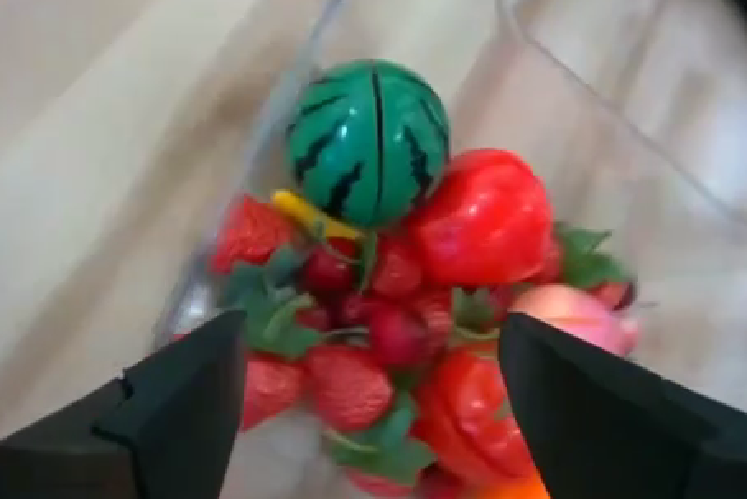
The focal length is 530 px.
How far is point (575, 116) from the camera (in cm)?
31.3
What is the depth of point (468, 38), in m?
0.28
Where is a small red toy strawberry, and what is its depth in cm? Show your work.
Pixel: (259, 229)
Opposite edges: (214, 272), (276, 210)
Apparent size = sqrt((276 - 214)^2 + (272 - 210)^2) = 88 px
Actual size ≈ 3.0 cm
Depth = focal length * actual size / apparent size = 530 * 3.0 / 88 = 18.1 cm
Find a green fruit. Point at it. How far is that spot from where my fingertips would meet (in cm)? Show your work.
Where the fingertips would meet: at (376, 333), depth ≈ 11.0 cm
Green fruit: at (367, 147), depth ≈ 16.9 cm
Forward = object depth - fingertip depth = 16.9 - 11.0 = 5.9 cm
Right of the fingertips ≈ 0.3 cm
Down from the fingertips ≈ -4.9 cm
Straight-line distance = sqrt(forward^2 + right^2 + down^2) = sqrt(5.9^2 + 0.3^2 + (-4.9)^2) = 7.7 cm
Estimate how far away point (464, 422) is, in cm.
18.9
